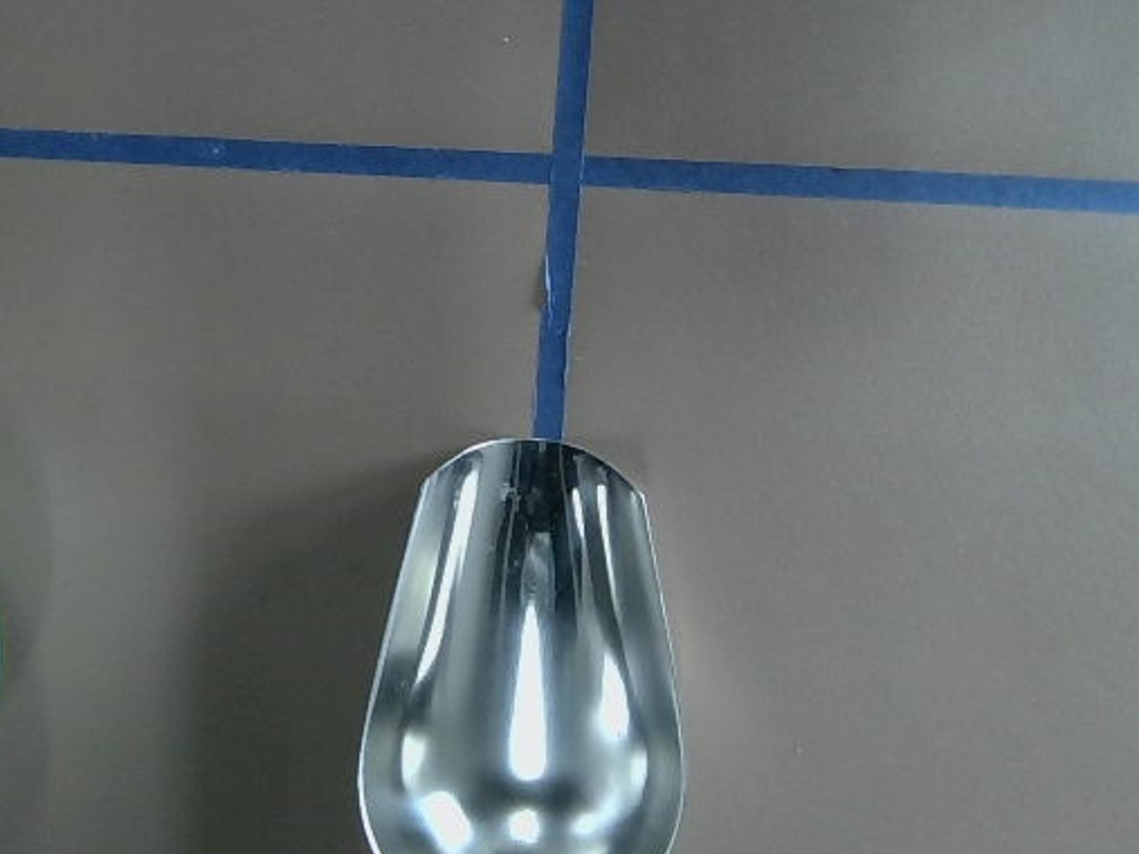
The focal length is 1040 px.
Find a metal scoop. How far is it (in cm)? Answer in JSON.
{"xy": [522, 758], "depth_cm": 32.5}
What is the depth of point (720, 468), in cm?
34.4
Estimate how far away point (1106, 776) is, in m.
0.337
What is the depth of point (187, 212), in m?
0.356
